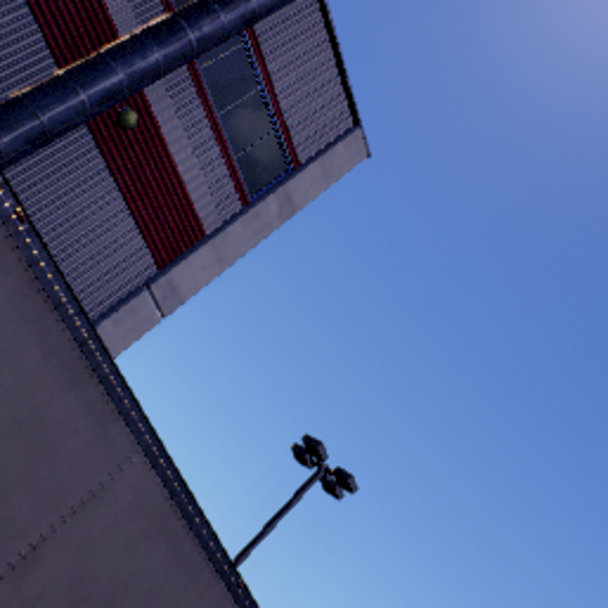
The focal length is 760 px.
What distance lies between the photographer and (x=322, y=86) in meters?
19.2

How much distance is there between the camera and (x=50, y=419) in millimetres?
7497

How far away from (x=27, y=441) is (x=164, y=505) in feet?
6.36

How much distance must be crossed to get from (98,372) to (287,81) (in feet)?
40.8

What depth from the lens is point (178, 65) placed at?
1412 centimetres

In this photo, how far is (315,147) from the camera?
771 inches

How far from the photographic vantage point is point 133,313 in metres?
16.8

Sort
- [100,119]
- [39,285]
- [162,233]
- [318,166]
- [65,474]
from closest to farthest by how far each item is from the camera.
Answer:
[39,285], [65,474], [100,119], [162,233], [318,166]

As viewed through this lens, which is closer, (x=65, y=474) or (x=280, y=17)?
(x=65, y=474)

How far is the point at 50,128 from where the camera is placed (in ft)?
41.6

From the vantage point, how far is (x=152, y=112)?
16.0 m

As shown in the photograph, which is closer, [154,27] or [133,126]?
[154,27]

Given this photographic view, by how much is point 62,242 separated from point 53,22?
4298 mm

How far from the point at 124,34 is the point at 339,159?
6.94 metres

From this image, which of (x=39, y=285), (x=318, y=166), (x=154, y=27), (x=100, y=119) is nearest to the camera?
(x=39, y=285)

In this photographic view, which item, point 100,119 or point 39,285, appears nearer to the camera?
point 39,285

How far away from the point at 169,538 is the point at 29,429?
92.2 inches

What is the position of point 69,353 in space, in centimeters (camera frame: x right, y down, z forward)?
(-228, 44, 746)

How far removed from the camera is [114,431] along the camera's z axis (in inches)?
316

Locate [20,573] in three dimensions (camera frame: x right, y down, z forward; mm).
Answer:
(-2760, 2562, 7680)

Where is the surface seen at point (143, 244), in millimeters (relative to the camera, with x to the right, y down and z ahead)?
(-3578, -1386, 16741)

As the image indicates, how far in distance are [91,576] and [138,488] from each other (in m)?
0.97

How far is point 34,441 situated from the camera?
7.43m
